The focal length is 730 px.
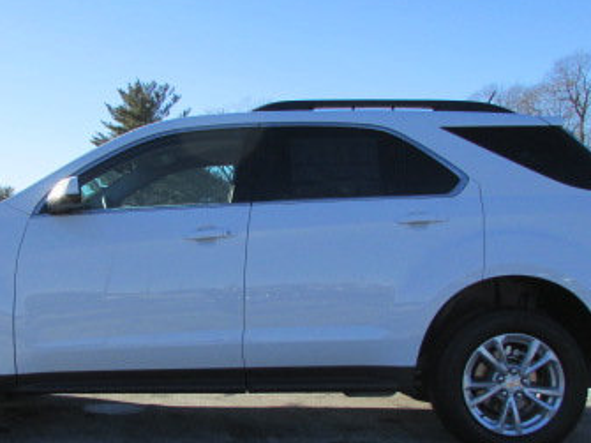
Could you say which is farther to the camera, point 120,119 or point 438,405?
point 120,119

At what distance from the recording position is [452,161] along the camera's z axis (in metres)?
4.43

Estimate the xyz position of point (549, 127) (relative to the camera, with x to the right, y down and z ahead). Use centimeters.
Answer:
(151, -56, 461)

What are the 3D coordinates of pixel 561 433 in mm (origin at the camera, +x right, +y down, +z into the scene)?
(1500, 1205, 4260)

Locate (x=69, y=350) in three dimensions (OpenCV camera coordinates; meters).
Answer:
(-1.27, 0.72, 3.99)

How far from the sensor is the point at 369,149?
4424mm

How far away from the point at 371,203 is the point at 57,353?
1.98 m

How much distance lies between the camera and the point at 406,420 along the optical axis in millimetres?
5243

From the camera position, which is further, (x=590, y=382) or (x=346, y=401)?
(x=346, y=401)

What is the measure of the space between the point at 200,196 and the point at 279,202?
47 centimetres

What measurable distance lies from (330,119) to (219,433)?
2.13m

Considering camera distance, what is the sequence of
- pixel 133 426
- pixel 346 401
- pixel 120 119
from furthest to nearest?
pixel 120 119
pixel 346 401
pixel 133 426

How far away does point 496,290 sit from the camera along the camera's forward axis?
14.6 feet

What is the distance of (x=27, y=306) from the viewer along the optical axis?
13.1 ft

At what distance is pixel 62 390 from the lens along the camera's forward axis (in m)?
4.02

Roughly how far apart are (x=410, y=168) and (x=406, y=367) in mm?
1162

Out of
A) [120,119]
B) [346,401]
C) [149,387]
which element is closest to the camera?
[149,387]

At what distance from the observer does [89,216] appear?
4.15m

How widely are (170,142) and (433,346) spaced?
197 centimetres

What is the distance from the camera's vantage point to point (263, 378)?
13.5 feet

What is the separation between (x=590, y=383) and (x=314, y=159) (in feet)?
6.88

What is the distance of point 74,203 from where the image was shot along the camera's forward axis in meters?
4.04
